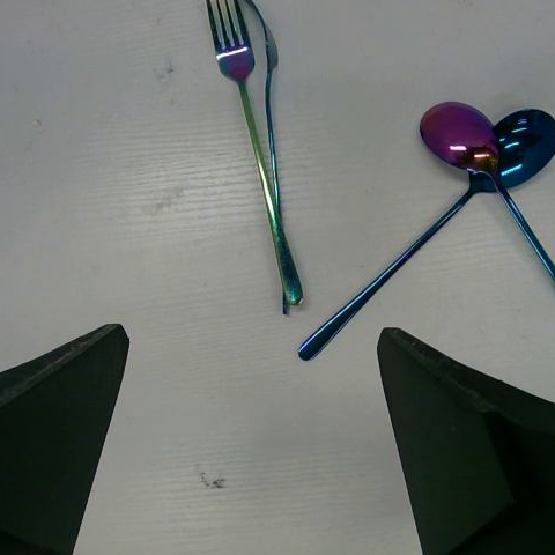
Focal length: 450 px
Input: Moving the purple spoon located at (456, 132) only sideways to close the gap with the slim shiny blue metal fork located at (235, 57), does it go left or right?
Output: left
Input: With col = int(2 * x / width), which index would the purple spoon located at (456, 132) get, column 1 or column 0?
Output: column 1
